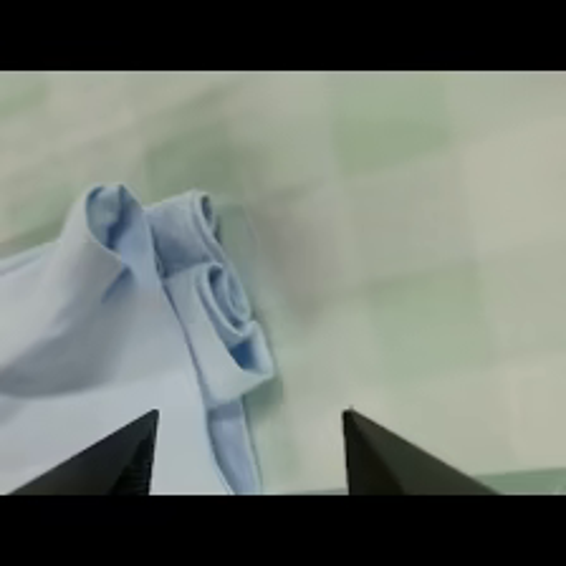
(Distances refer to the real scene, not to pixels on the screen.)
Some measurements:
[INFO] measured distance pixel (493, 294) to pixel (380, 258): 43 mm
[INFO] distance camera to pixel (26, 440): 303 mm
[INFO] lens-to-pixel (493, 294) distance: 210 mm
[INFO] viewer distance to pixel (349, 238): 227 mm
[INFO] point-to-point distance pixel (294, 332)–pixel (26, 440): 160 mm
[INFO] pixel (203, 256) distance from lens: 240 mm
